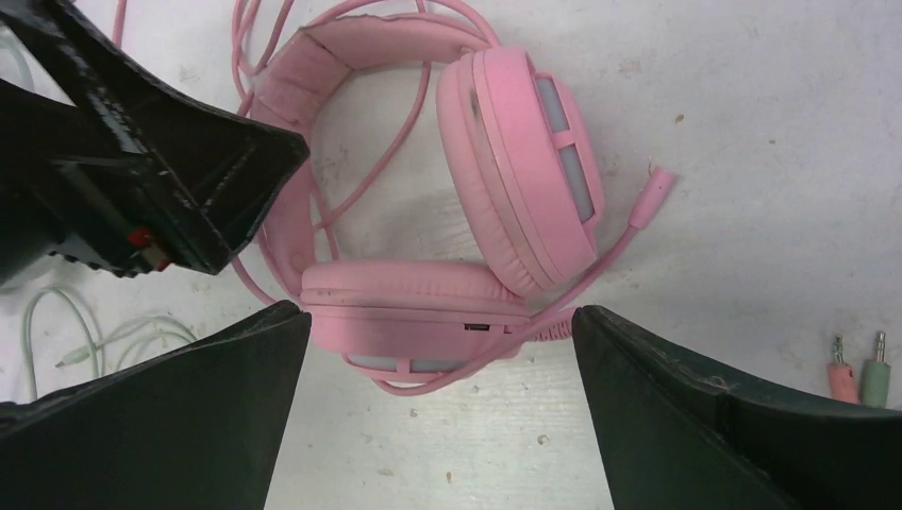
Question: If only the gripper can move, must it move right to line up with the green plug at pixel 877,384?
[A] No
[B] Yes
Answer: [B] Yes

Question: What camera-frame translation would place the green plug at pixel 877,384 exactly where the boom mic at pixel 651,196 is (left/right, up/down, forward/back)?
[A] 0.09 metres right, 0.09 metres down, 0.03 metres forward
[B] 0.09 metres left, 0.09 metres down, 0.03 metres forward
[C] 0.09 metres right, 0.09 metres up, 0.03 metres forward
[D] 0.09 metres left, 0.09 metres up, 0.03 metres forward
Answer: [D] 0.09 metres left, 0.09 metres up, 0.03 metres forward

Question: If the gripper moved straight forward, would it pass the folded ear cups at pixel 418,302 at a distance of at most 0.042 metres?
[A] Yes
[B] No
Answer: [A] Yes

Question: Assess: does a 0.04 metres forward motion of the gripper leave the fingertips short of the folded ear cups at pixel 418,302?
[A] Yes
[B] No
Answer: [B] No

